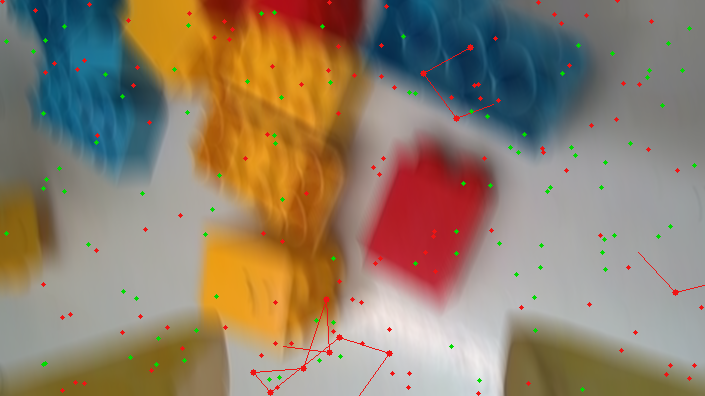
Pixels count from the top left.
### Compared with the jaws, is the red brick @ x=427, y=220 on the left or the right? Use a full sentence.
With respect to the fingers, the red brick @ x=427, y=220 is located on the right.

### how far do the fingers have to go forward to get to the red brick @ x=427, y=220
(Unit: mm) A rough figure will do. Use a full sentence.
In the pointing direction, the distance still to close between the jaws and the red brick @ x=427, y=220 is 90 millimetres.

